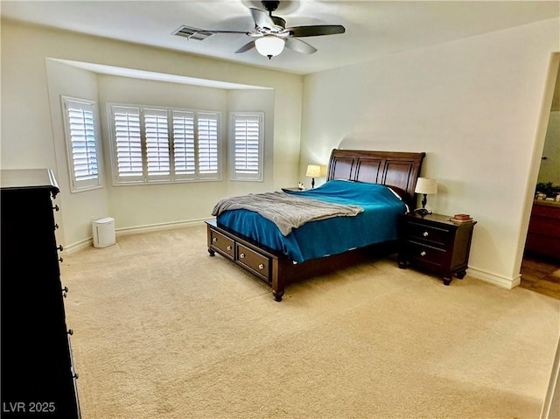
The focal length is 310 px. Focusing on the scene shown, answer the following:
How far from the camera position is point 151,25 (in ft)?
11.3

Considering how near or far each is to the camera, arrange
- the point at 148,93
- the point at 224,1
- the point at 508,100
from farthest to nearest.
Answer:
the point at 148,93 > the point at 508,100 > the point at 224,1

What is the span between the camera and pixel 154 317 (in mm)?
2766

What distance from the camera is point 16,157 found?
358 centimetres

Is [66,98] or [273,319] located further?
[66,98]

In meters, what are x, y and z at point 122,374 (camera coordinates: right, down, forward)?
(-1.04, 1.09, 2.06)

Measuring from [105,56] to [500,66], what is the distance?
15.2ft

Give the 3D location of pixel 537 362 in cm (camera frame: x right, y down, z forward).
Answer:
(184, 109, 225)

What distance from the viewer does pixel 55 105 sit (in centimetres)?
387

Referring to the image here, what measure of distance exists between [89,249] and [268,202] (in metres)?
2.68

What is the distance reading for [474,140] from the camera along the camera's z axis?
3.61 m

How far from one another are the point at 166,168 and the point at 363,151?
3301 millimetres

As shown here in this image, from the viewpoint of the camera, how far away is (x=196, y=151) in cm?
568

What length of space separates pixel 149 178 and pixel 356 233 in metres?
3.62

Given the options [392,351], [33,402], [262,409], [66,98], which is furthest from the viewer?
[66,98]

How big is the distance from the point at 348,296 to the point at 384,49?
3191mm

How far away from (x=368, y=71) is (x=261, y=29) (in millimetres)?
2353

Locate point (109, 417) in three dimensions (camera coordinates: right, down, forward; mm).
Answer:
(-941, 1152, 1737)

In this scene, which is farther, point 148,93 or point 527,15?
point 148,93

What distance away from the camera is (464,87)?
3658mm

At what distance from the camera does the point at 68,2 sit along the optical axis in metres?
2.89

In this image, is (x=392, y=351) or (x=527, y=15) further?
(x=527, y=15)

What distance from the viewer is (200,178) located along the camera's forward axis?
5836 millimetres
